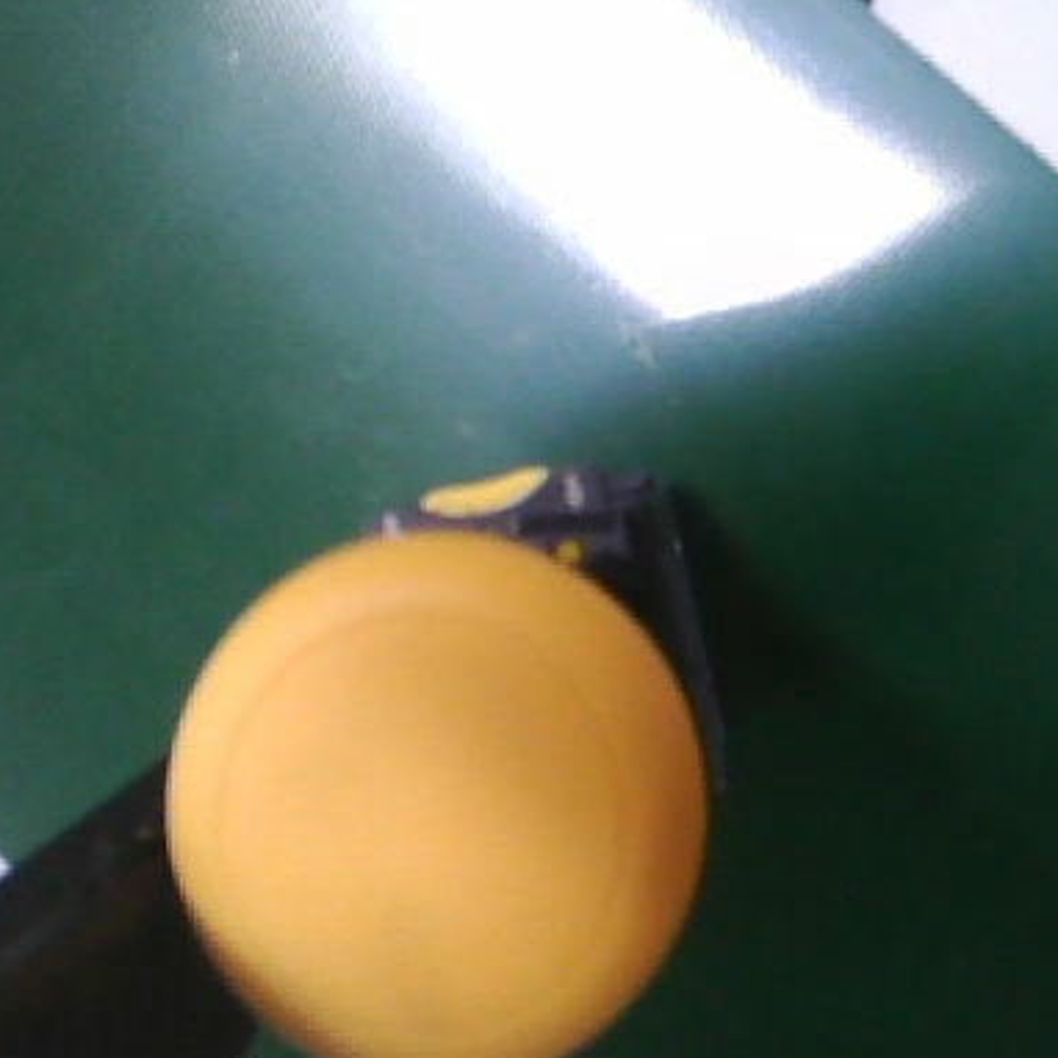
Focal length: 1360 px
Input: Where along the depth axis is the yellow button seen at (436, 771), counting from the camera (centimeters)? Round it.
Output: Approx. 9 centimeters.
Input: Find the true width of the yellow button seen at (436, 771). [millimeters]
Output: Approx. 36 millimeters.
